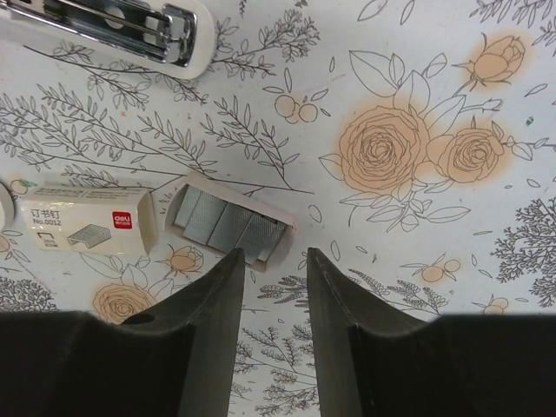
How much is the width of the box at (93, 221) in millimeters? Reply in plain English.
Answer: Just about 31 mm.
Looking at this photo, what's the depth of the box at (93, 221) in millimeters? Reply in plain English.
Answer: Close to 155 mm.
